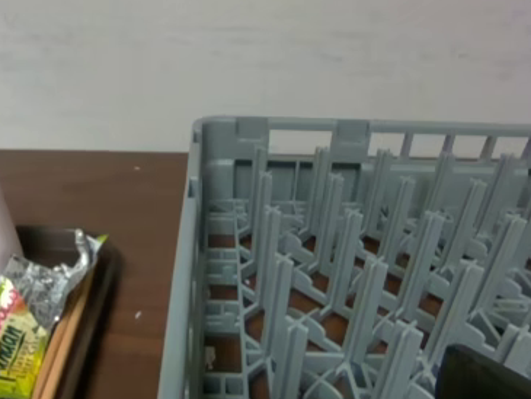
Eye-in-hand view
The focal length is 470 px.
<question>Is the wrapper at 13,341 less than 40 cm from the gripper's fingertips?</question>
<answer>Yep</answer>
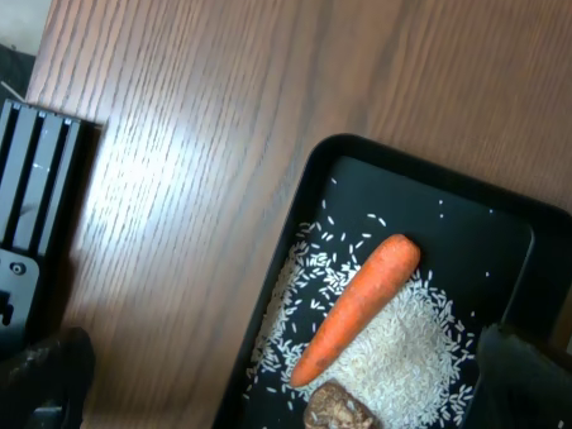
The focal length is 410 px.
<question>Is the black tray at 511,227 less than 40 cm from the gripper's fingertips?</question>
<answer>Yep</answer>
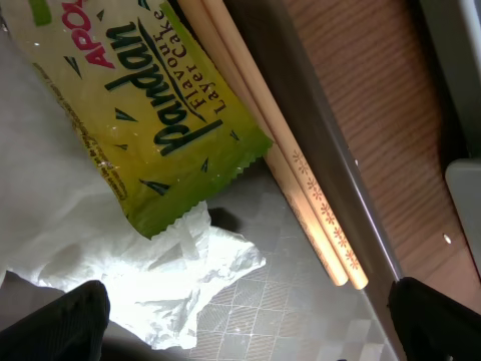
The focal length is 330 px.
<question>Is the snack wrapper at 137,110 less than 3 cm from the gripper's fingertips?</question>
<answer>Nope</answer>
